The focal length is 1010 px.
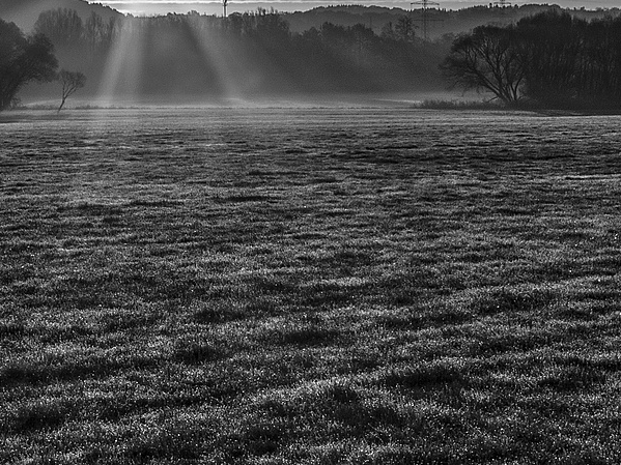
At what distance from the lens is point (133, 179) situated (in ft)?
102

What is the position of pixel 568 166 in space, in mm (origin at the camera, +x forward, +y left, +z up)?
(34177, -8475, 2210)

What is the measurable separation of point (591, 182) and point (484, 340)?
59.3 feet

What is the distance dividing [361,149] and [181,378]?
98.4ft

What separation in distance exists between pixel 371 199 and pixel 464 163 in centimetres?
988

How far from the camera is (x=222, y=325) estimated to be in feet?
44.9

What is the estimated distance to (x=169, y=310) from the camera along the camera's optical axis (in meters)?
14.6

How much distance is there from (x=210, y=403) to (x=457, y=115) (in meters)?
66.6

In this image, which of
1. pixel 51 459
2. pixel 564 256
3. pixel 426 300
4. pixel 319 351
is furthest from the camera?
pixel 564 256

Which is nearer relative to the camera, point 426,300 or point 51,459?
point 51,459

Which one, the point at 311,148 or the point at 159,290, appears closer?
the point at 159,290

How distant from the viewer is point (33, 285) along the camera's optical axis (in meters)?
16.2

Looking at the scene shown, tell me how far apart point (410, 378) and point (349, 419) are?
1568 millimetres

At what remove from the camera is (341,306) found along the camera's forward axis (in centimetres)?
1489

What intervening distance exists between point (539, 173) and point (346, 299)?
1846 centimetres

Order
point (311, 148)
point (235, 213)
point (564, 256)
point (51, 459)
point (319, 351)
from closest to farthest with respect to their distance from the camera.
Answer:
point (51, 459)
point (319, 351)
point (564, 256)
point (235, 213)
point (311, 148)

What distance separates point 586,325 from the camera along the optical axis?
1362cm

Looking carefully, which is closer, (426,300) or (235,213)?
(426,300)

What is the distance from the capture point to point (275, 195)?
27.2 metres

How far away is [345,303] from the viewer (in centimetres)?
1503

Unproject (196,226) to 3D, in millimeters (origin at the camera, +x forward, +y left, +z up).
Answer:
(22203, 2537, 138)

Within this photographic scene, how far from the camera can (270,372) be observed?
37.6 ft

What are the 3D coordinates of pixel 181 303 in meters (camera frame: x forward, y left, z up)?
(15.00, 1.93, -1.07)
